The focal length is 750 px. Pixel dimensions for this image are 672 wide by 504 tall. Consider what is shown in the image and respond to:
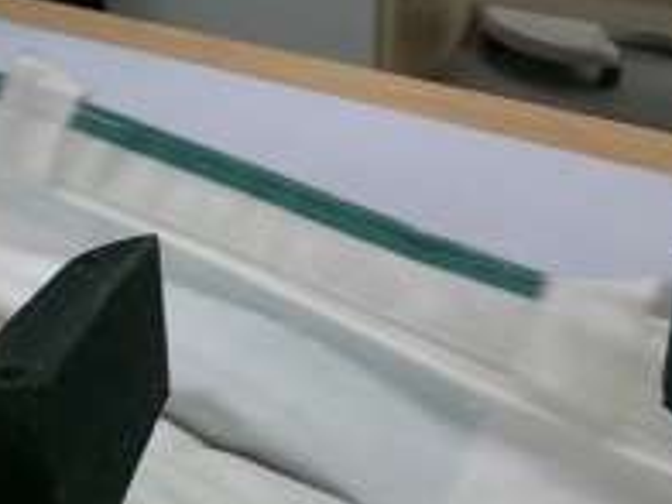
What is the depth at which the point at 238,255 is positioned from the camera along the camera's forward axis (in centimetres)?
22.4

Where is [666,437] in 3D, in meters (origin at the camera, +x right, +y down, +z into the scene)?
(0.093, 0.052, 0.209)

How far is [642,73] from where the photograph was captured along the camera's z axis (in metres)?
1.937

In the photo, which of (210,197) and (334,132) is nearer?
(210,197)

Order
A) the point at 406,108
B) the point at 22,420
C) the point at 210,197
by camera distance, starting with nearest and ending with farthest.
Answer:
1. the point at 22,420
2. the point at 210,197
3. the point at 406,108

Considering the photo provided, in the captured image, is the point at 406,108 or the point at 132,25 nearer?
the point at 406,108

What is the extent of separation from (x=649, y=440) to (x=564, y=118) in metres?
0.359

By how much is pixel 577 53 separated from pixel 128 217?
184.1 centimetres

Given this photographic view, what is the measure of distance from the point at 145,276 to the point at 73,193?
150mm

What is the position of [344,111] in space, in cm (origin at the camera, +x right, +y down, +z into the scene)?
(0.6, -9.5, 50.1)

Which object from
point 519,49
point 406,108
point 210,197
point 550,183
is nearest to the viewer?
point 210,197

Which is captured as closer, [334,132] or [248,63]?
[334,132]

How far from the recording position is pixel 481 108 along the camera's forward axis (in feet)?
1.766

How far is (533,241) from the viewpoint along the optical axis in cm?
38.6

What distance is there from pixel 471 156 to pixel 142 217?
0.272 m

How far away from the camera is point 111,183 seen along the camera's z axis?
8.90 inches

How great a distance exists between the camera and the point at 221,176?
0.717ft

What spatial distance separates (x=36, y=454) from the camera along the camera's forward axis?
0.066 m

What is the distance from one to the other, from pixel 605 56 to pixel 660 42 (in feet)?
1.134

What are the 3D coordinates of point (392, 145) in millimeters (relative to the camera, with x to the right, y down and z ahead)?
(36, -67, 465)

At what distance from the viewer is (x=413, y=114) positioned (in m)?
0.495

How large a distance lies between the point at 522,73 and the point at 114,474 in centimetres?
199.0

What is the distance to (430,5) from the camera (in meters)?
1.763
